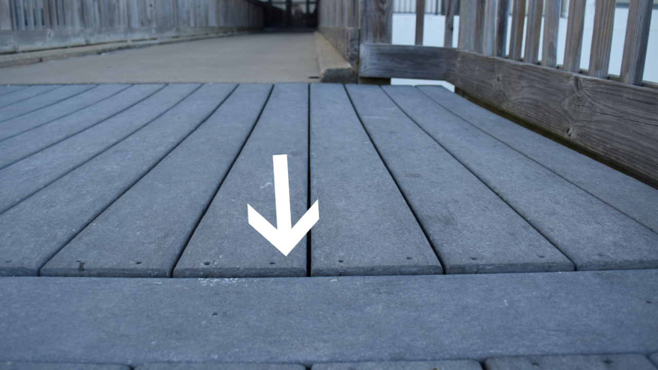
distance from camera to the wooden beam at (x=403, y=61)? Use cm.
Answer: 293
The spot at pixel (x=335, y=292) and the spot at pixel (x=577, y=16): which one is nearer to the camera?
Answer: spot at pixel (x=335, y=292)
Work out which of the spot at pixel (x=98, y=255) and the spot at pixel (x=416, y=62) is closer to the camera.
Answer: spot at pixel (x=98, y=255)
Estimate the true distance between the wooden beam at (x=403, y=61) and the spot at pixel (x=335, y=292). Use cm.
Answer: 196
